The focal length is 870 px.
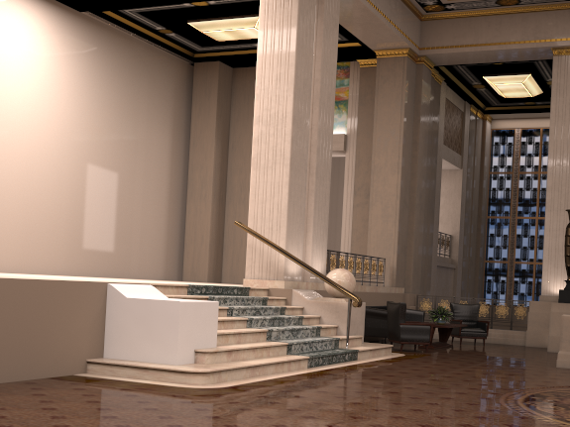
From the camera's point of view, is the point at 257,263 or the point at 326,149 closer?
the point at 257,263

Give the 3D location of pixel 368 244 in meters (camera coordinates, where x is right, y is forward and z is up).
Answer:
(1.85, 19.42, -0.69)

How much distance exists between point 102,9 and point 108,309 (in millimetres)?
10086

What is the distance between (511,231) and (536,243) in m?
0.83

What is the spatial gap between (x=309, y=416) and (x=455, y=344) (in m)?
11.2

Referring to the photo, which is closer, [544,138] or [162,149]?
[162,149]

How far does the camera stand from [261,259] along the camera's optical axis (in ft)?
46.2

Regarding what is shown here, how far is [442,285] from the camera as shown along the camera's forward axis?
905 inches

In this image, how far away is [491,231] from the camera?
26331 millimetres

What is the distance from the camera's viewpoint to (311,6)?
14.7 metres

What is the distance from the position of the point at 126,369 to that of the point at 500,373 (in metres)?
5.35

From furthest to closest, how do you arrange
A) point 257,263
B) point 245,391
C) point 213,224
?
point 213,224 > point 257,263 > point 245,391

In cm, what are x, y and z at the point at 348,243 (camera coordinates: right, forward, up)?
(149, 2042, -70)

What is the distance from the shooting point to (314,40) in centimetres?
1521

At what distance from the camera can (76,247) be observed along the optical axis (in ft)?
59.2

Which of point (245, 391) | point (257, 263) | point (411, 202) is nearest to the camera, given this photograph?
point (245, 391)

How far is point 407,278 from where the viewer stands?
1967cm

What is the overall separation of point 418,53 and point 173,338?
12.6 metres

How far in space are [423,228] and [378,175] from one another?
7.12 ft

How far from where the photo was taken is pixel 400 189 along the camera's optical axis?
63.2ft

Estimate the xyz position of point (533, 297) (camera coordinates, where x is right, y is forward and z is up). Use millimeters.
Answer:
(7338, 25587, -2486)

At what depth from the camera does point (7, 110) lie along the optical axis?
53.3ft

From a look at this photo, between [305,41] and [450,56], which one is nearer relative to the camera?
[305,41]
